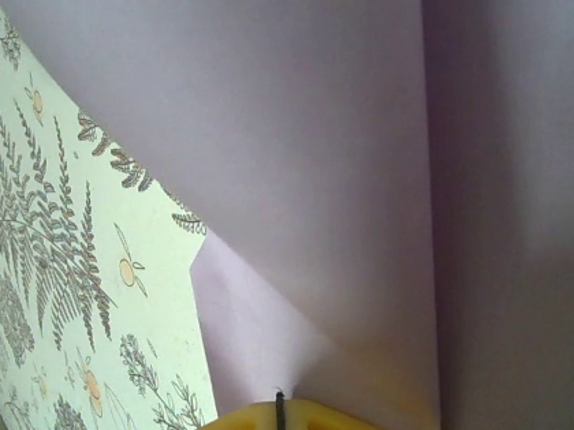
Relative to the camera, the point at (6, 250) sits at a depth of 254 millimetres.
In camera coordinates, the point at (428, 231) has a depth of 69 millimetres.
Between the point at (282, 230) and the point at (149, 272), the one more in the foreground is the point at (282, 230).
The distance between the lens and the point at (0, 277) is 278 millimetres.
